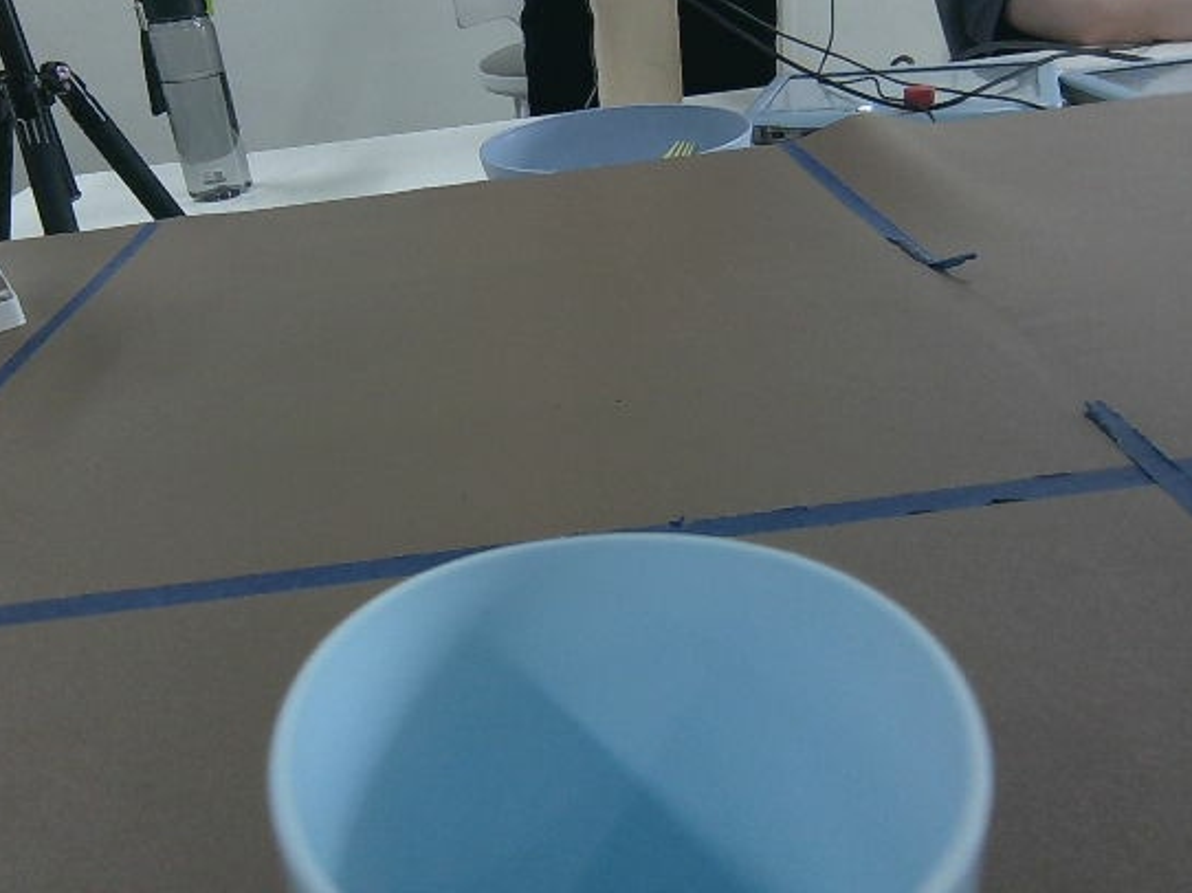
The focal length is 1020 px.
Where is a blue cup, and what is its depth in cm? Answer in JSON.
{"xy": [610, 711], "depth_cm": 17.4}
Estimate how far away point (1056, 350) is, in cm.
35.9
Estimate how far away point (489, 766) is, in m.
0.169
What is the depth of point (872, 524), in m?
0.281
